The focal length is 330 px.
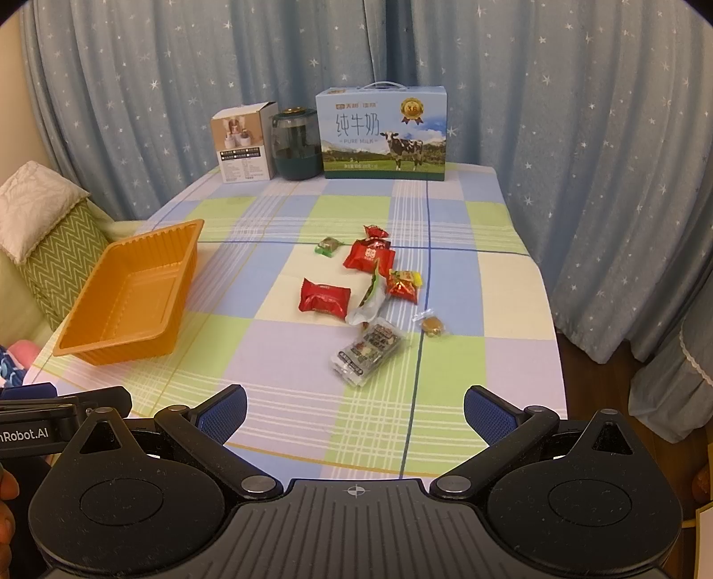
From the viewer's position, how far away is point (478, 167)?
0.752 m

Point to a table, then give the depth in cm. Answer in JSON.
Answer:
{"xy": [276, 214], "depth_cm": 62.8}

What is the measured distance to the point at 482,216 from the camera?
1.889 feet

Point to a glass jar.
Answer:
(296, 145)

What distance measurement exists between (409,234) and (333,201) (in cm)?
19.1

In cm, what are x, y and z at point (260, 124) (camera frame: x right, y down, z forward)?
(-22.1, -42.2, 66.1)

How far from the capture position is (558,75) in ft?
1.885

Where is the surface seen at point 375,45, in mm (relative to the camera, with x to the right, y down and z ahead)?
(44, -630, 616)

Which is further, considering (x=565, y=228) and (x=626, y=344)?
(x=626, y=344)

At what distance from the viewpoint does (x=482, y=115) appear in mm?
718

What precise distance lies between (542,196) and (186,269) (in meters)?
0.924

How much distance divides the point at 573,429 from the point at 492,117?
2.884ft

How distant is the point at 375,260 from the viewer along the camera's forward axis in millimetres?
469

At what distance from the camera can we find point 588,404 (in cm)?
104.1

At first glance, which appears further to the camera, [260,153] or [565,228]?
[565,228]

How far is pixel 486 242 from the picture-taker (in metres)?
0.515

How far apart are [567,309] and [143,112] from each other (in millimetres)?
1807

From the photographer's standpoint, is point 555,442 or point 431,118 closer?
point 555,442

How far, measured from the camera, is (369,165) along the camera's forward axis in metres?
0.696
